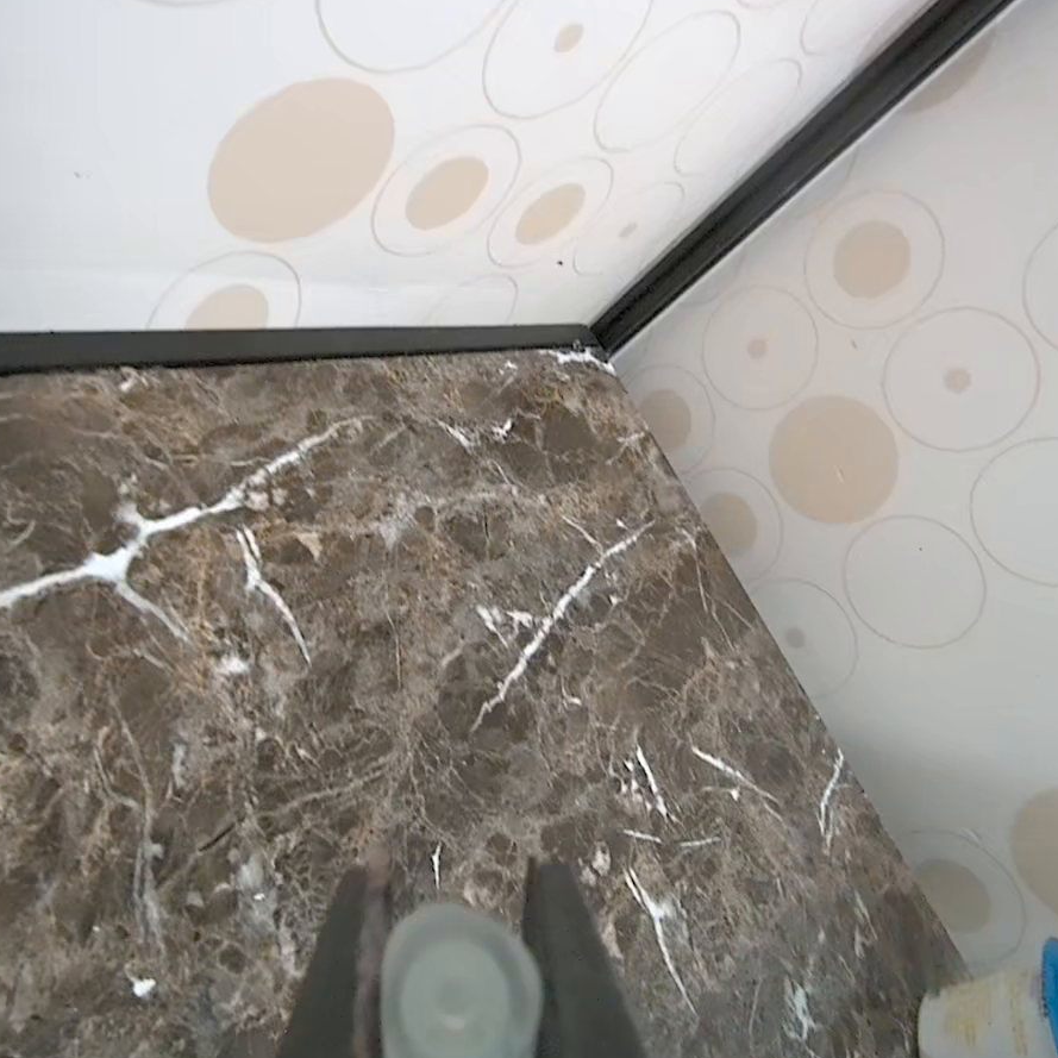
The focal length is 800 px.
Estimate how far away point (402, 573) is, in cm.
44.8
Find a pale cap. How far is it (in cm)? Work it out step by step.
Position in the image: (461, 1027)
Edges: (382, 1009), (539, 1009)
Size in pixels = 539 - 382 = 157 px
Actual size ≈ 1.4 cm
Distance from the camera = focal length × actual size / size in pixels = 800 × 1.4 / 157 = 7.1 cm
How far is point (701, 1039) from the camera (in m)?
0.410
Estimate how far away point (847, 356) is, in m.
0.672
